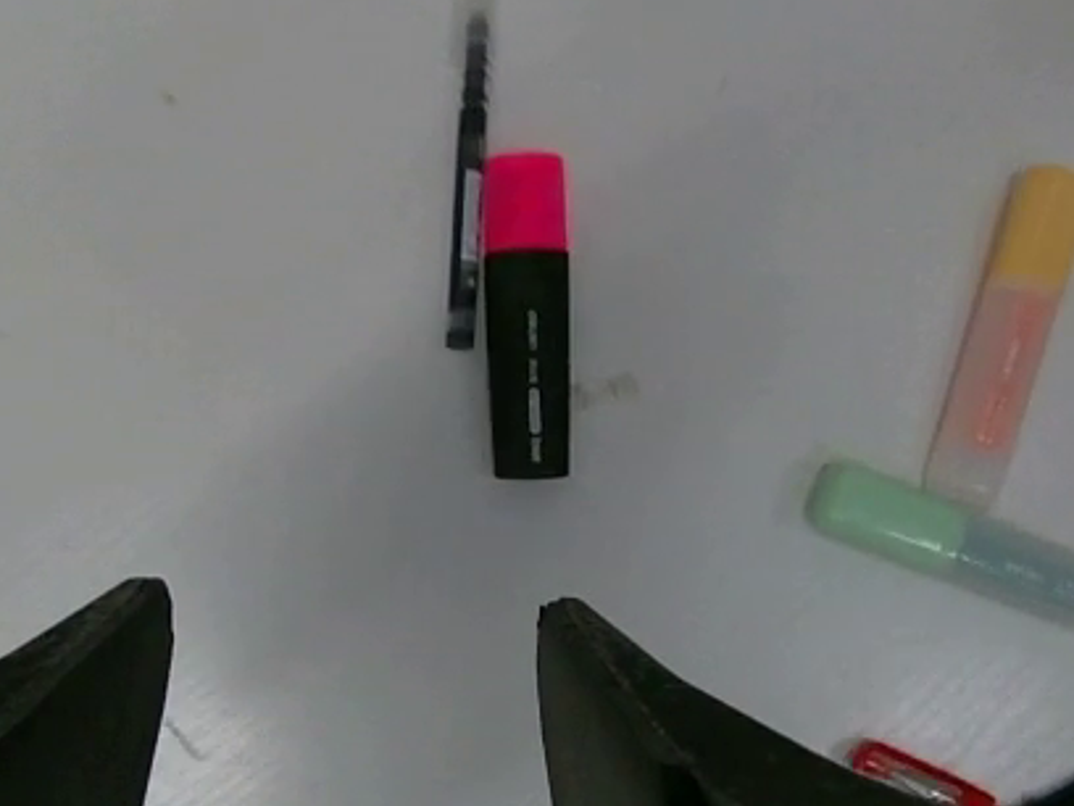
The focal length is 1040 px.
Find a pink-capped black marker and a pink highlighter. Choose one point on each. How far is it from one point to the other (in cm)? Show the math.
Pink-capped black marker: pixel (527, 246), depth ≈ 32.9 cm
Pink highlighter: pixel (1048, 209), depth ≈ 33.9 cm
Difference across the image ≈ 17.5 cm
Depth difference = 33.9 − 32.9 = 1.0 cm
Total distance = √(difference across the image² + depth difference²) = √(17.5² + 1.0²) = 17.5 cm
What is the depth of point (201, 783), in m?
0.324
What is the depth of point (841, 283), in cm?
34.9
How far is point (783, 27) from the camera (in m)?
0.356
